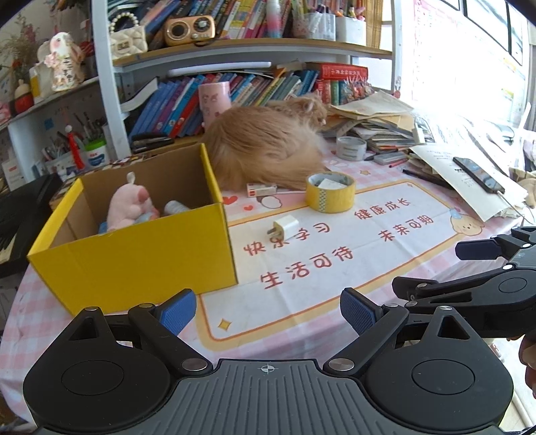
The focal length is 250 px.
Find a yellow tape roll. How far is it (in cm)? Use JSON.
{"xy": [321, 200], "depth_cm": 40.4}
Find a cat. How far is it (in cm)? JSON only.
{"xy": [272, 144], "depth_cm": 48.1}
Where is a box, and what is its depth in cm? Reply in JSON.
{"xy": [116, 271], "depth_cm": 22.4}
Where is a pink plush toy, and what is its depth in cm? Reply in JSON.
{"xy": [131, 206], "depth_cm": 33.3}
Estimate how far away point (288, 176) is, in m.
0.479
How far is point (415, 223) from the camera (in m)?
0.382
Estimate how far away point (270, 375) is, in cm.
5.5
